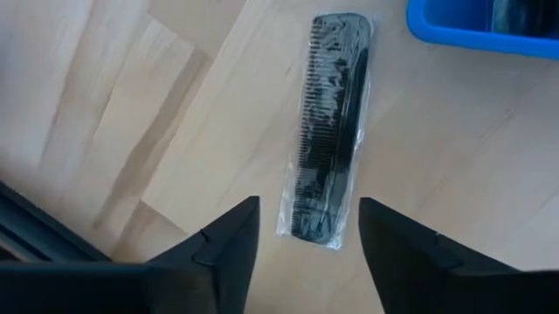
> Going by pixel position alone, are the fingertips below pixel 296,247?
no
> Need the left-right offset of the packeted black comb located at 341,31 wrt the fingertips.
right by 2.0 centimeters
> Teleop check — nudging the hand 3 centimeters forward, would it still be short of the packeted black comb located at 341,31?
yes
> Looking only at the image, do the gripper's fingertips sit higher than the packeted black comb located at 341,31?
no
